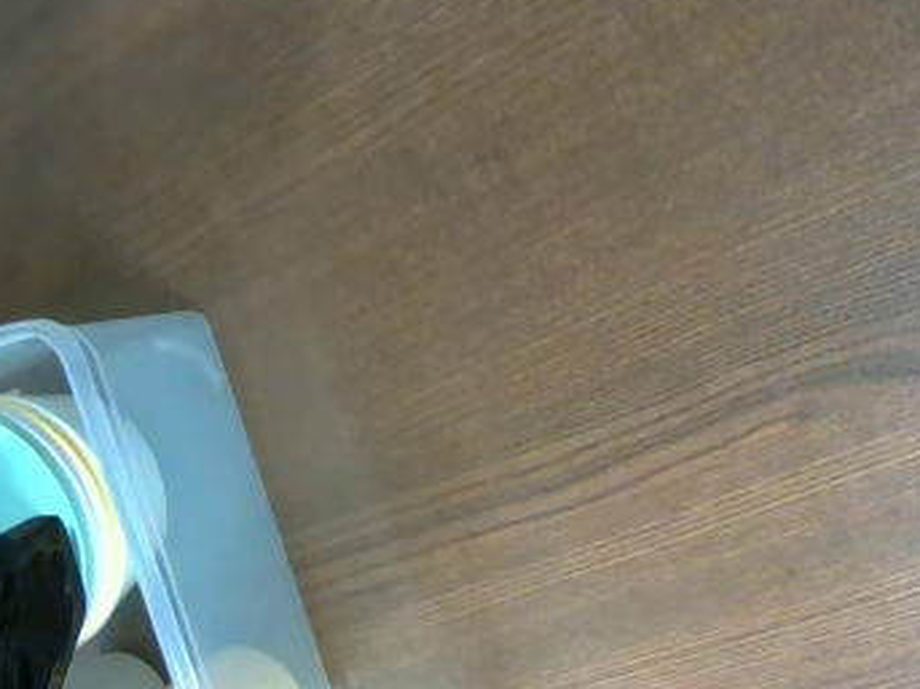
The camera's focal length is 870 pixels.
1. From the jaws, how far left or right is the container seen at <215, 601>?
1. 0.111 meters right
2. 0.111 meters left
2
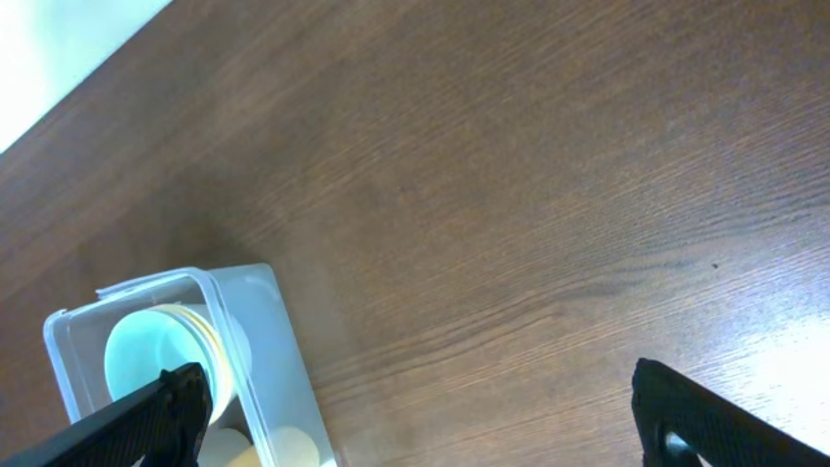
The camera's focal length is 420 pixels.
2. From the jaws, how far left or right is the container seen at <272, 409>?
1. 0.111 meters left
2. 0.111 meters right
1
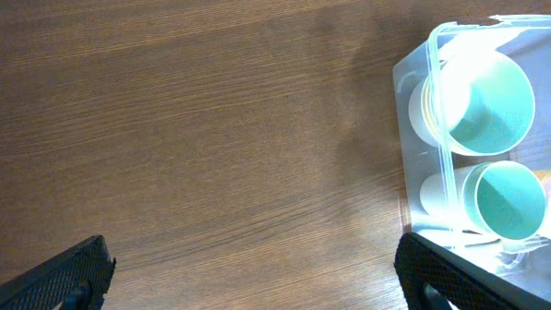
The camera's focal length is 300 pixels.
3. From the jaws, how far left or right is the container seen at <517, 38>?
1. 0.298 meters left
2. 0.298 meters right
2
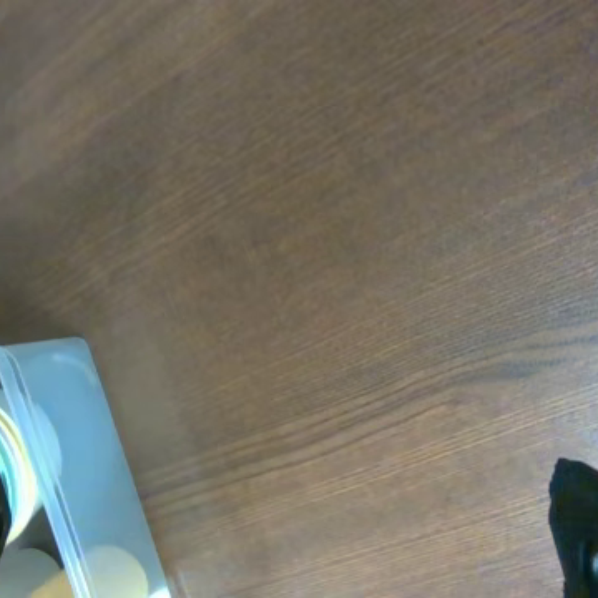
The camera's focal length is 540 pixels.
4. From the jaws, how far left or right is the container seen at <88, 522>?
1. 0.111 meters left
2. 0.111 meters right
1
